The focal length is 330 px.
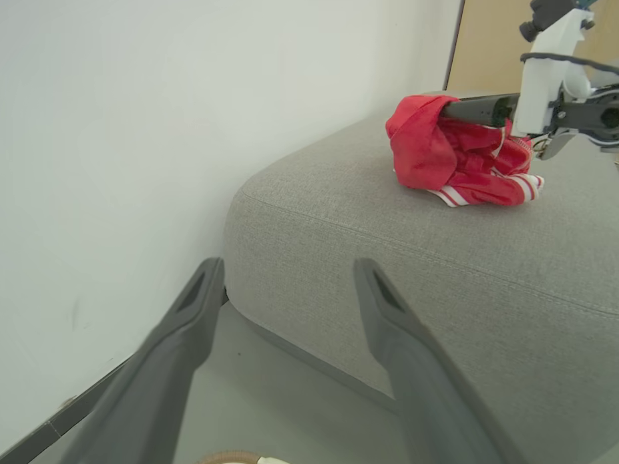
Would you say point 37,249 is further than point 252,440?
No

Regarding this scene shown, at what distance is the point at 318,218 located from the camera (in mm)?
404

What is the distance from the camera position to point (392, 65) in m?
1.03

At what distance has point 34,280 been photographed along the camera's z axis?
0.38 metres

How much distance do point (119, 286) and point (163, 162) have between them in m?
0.20

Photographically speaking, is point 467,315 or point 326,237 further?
point 326,237

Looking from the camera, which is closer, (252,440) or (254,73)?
(252,440)

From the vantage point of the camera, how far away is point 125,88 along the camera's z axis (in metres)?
0.39

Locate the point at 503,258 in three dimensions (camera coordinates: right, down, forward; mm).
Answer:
(188, 25, 325)

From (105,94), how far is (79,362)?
1.262ft

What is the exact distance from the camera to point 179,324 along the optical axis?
0.07 meters

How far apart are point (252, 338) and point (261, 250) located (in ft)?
0.91

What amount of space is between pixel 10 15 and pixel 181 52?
0.652ft

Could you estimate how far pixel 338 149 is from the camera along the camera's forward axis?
20.75 inches

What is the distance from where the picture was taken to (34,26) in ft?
0.97

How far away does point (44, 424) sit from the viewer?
0.45 m

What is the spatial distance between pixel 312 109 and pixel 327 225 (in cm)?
44.4

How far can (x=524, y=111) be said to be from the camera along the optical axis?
0.844 feet

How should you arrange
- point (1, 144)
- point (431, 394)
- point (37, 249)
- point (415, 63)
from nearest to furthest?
point (431, 394)
point (1, 144)
point (37, 249)
point (415, 63)

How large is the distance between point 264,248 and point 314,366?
0.24 metres

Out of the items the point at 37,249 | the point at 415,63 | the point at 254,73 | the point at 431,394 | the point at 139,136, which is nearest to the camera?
the point at 431,394

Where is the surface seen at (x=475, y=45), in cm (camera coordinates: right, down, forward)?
(65.7, -74.0, 127.9)

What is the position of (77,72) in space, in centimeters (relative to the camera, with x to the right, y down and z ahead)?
(-26.2, -18.0, 34.4)
